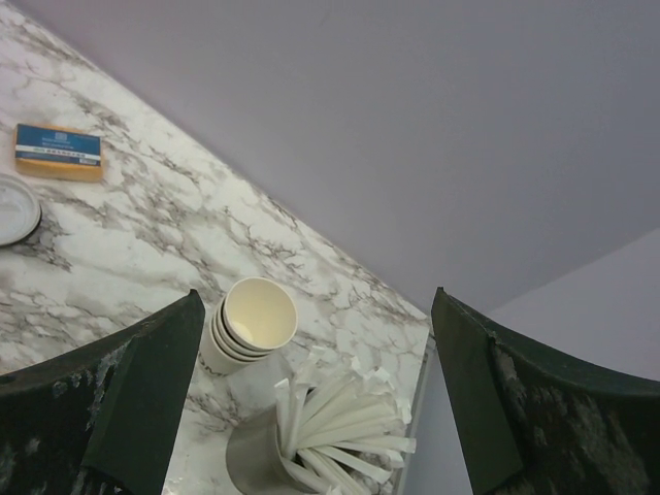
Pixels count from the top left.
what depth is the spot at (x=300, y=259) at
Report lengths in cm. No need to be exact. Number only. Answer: 74
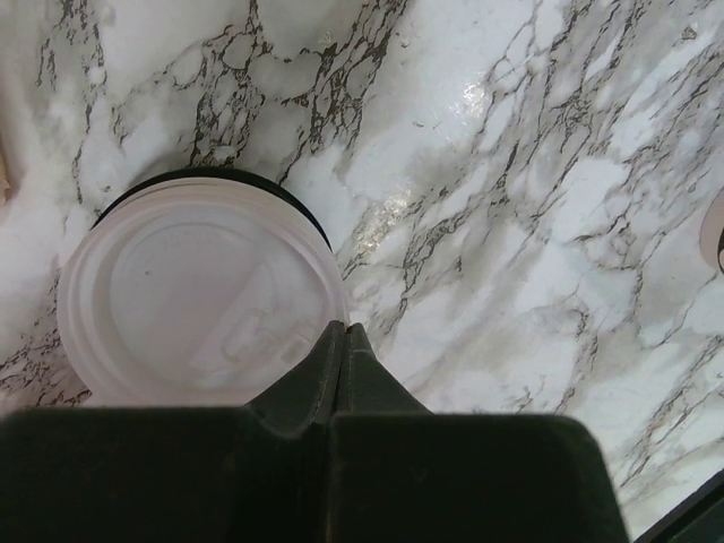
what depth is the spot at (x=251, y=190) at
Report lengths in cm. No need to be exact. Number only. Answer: 16
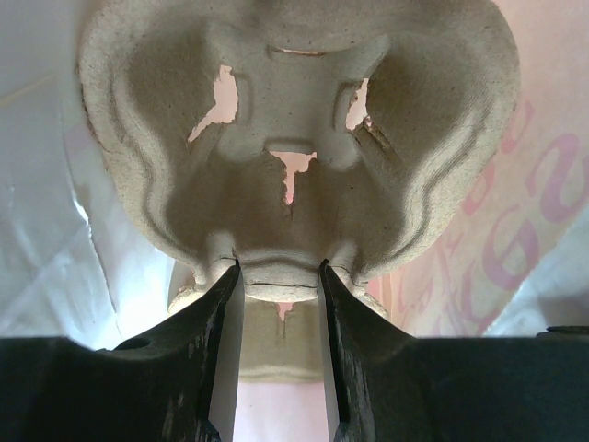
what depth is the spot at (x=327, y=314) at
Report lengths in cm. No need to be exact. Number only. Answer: 11
